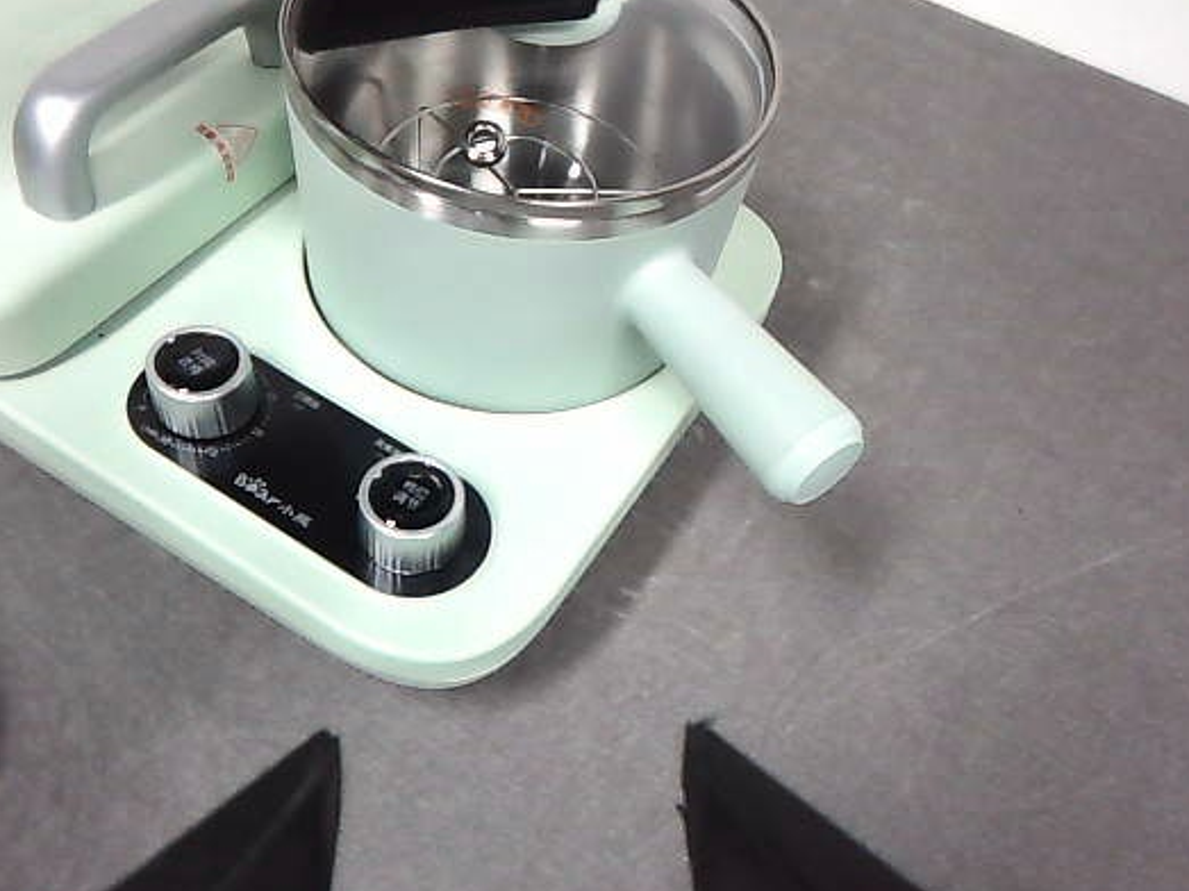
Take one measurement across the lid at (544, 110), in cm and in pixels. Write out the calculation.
True span ≈ 14.5 cm
Endpoints: (305, 126), (775, 95)
Apparent span = sqrt((775 - 305)^2 + (126 - 95)^2) = 471 px
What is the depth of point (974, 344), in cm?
47.8
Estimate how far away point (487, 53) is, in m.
0.364
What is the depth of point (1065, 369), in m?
0.475
